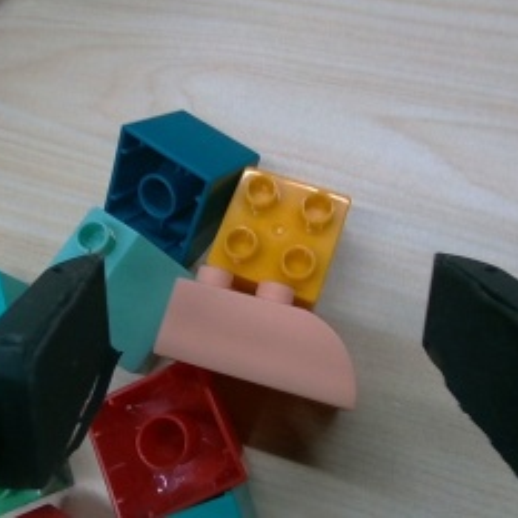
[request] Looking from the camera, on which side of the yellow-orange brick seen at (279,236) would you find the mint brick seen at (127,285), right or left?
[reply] left
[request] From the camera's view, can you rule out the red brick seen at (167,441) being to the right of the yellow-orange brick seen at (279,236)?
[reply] yes
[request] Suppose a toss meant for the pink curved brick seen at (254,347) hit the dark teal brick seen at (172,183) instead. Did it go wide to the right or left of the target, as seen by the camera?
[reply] left
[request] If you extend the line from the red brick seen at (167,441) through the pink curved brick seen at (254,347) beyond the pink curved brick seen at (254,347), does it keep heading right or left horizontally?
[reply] right
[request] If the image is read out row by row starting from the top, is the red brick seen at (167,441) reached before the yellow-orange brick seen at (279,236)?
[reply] no
